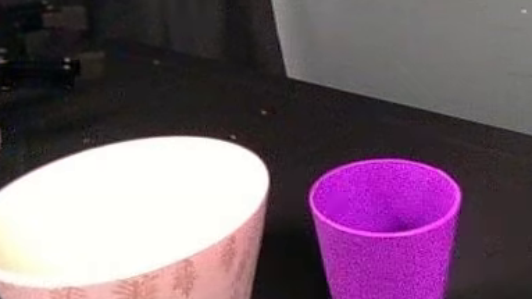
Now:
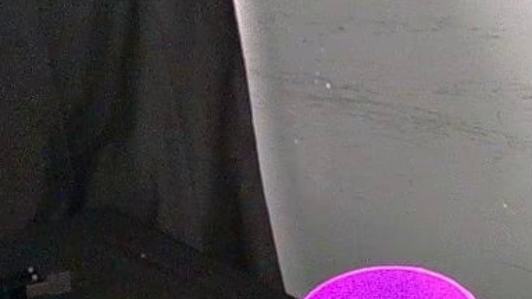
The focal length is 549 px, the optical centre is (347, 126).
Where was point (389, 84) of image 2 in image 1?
out of view
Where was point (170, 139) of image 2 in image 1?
out of view
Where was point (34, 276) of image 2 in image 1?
[48, 6]
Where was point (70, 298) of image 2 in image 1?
[86, 89]
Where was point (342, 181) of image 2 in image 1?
[355, 12]
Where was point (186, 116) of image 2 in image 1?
out of view
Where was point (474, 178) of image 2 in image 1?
out of view
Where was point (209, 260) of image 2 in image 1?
[223, 62]
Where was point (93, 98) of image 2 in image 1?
out of view
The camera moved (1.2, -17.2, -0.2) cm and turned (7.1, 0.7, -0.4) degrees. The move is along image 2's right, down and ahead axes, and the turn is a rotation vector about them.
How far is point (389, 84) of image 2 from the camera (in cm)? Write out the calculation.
In image 1: out of view, so can't triangulate
Depth ~ 83.8 cm
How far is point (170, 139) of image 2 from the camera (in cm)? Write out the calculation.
In image 1: out of view, so can't triangulate
Depth ~ 97.9 cm
